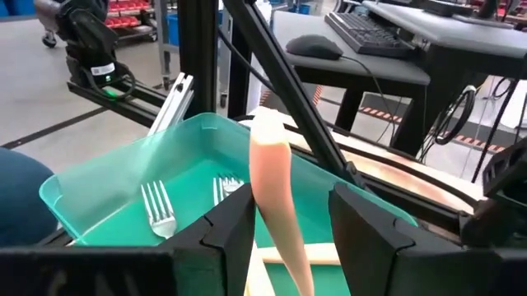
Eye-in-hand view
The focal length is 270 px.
I need to point straight at the teal tray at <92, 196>. How much left/right, how much up/down?
Left by 17.2cm / down by 7.1cm.
Quick check: fingertips to the teal tray, along the approach axis, how far?
About 11.7cm.
How much do I need to move up or down, in my own frame, to center the gripper on the cream-handled fork at <161, 220>?
Down by 10.2cm.
30cm forward along the gripper axis — would that still leave it short of the cream-handled fork at <161, 220>? True or false?
False.
Horizontal alignment with the cream-handled fork at <161, 220> requires moving which way, left or right?
Left.
